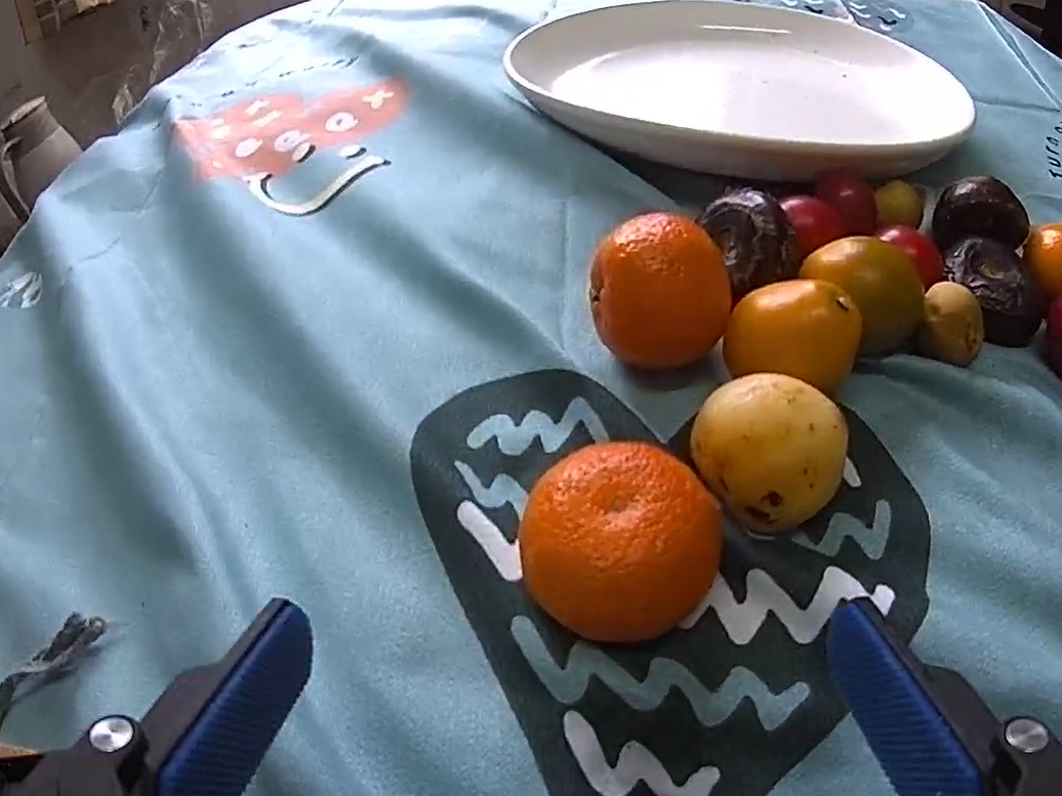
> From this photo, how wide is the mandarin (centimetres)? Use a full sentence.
Edge to edge, the mandarin spans 4.4 centimeters.
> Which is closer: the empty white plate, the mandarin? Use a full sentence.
Checking the empty white plate against the mandarin, the one with less depth is the mandarin.
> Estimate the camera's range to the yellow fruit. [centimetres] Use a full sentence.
The camera sees the yellow fruit at a depth of 13.9 centimeters.
